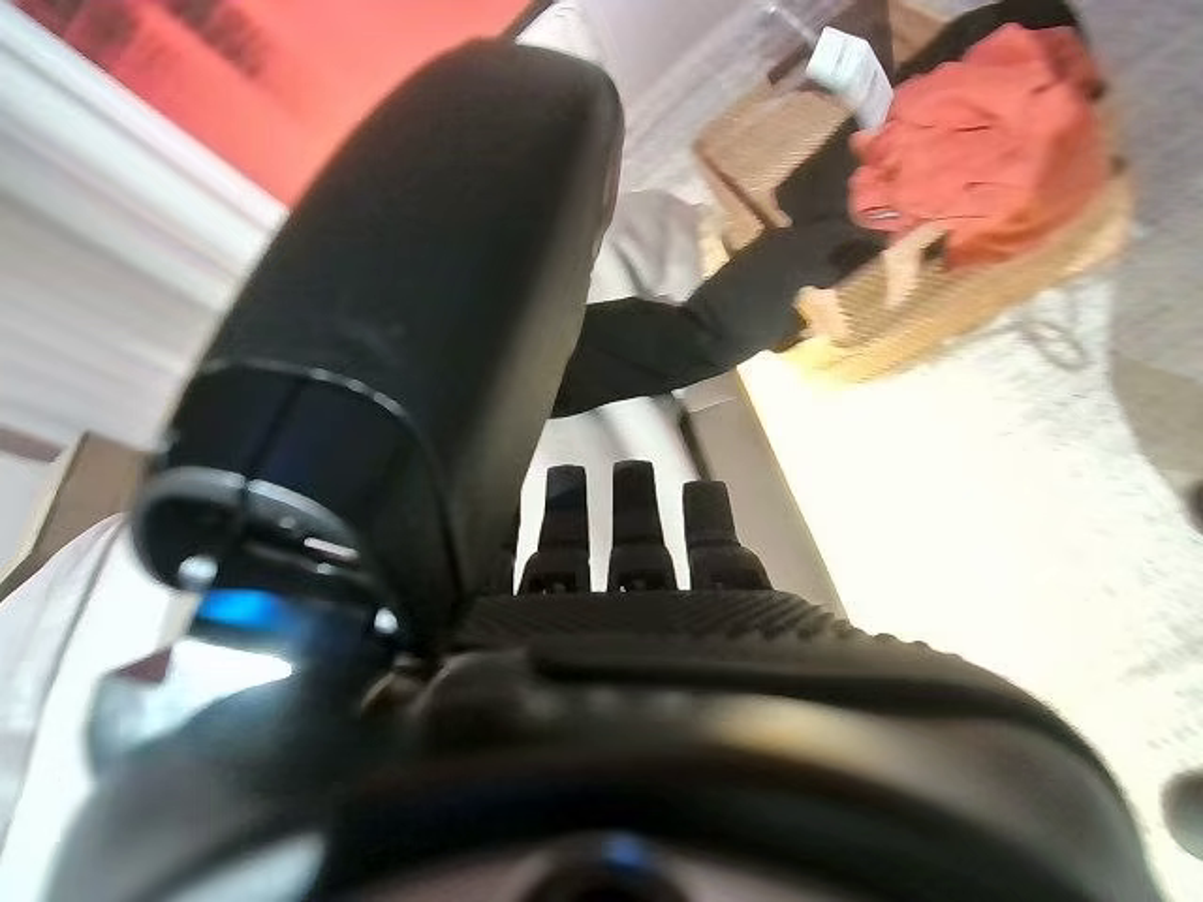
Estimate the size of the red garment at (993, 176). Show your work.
True size ≈ 18.7 cm
Edges: (934, 72), (1033, 245)
Size in pixels = √((1033 − 934)² + (245 − 72)²) = 199 px
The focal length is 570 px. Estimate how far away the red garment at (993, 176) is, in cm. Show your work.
Distance from the camera = focal length × true size ÷ size in pixels = 570 × 18.7 ÷ 199 = 53.6 cm
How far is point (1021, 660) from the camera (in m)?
0.56
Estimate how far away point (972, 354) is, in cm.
71.2
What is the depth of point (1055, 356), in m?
0.66
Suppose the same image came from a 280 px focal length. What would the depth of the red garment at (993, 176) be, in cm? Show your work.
Distance from the camera = focal length × true size ÷ size in pixels = 280 × 18.7 ÷ 199 = 26.3 cm
